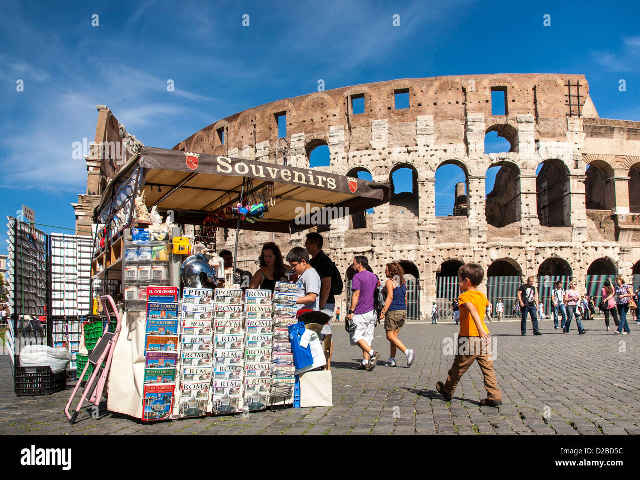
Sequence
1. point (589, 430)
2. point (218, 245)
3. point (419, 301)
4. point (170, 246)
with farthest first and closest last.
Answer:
point (218, 245)
point (419, 301)
point (170, 246)
point (589, 430)

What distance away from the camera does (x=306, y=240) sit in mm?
6161

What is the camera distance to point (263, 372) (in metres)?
4.59

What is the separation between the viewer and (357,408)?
460 cm

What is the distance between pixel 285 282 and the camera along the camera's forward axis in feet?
15.8

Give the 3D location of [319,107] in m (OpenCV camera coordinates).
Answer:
(-0.03, -7.22, 25.55)

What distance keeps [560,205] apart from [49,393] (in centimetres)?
2513

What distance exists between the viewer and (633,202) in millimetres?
28181

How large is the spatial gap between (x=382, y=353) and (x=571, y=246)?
1752 centimetres

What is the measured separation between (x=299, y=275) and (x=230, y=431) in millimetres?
2133

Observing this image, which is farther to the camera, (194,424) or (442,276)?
(442,276)

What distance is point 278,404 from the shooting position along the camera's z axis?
4.68m

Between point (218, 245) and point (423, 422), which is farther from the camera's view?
point (218, 245)

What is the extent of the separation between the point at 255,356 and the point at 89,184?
1981 centimetres

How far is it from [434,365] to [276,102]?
22024 millimetres

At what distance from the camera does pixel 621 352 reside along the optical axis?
28.2ft

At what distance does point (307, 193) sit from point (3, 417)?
4592 mm

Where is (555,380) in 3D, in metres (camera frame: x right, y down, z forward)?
(2.97, 1.77, 5.88)

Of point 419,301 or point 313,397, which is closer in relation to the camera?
point 313,397

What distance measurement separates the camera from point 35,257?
7031mm

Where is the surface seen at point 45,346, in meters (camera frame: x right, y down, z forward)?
(-3.52, 1.36, 6.02)

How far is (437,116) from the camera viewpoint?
23931 millimetres

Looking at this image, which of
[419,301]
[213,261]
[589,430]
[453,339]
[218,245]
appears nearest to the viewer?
[589,430]
